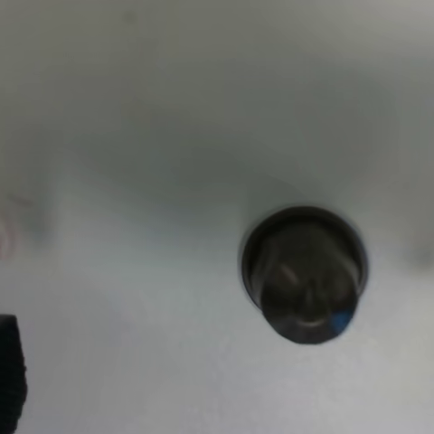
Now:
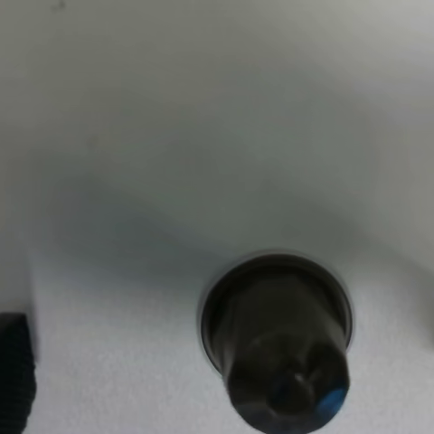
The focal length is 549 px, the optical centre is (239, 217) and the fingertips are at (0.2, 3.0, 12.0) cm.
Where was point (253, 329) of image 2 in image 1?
[280, 257]
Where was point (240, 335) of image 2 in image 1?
[270, 264]
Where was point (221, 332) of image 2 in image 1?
[257, 268]
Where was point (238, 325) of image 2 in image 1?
[269, 259]
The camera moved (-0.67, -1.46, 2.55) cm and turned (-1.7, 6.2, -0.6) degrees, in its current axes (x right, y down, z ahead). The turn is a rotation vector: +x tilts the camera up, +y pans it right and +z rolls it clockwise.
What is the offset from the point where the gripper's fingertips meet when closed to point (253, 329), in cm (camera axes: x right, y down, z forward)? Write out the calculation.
In image 1: (280, 257)
Lens distortion: small
Without the rotation = (280, 257) rotated by (1.7, -6.2, 0.6) degrees = (220, 241)
Shift in y = 241 - 329 = -88 px
Pixels from centre = 241 - 217 = 24 px
Depth = (focal length × move down - pixels from centre × move ahead) / shift = (549 × (-1.46) - 24 × 2.55) / (-88) = (-801.54 - 61.2) / (-88) = -862.74 / (-88) = 9.8 cm
Right of the camera = (x - centre x) × depth / focal length = (253 - 239) × 9.8 / 549 = 0.2 cm
Down from the camera = (y - centre y) × depth / focal length = (329 - 217) × 9.8 / 549 = 2.0 cm
Offset = (right, down, depth) - fingertips = (0.2, 2.0, 9.8) - (0.2, 3.0, 12.0) = (0.0, -1.0, -2.2) cm
If I closed now, would that point be between the fingertips? maybe
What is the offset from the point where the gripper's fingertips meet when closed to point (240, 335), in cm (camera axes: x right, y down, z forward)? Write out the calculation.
In image 1: (270, 264)
Lens distortion: small
Without the rotation = (270, 264) rotated by (1.7, -6.2, 0.6) degrees = (210, 248)
Shift in y = 248 - 335 = -87 px
Pixels from centre = 248 - 217 = 31 px
Depth = (focal length × move down - pixels from centre × move ahead) / shift = (549 × (-1.46) - 31 × 2.55) / (-87) = (-801.54 - 79.05) / (-87) = -880.59 / (-87) = 10.1 cm
Right of the camera = (x - centre x) × depth / focal length = (240 - 239) × 10.1 / 549 = 0.0 cm
Down from the camera = (y - centre y) × depth / focal length = (335 - 217) × 10.1 / 549 = 2.2 cm
Offset = (right, down, depth) - fingertips = (0.0, 2.2, 10.1) - (0.2, 3.0, 12.0) = (-0.2, -0.8, -1.9) cm
If I closed now, would that point be between the fingertips? maybe
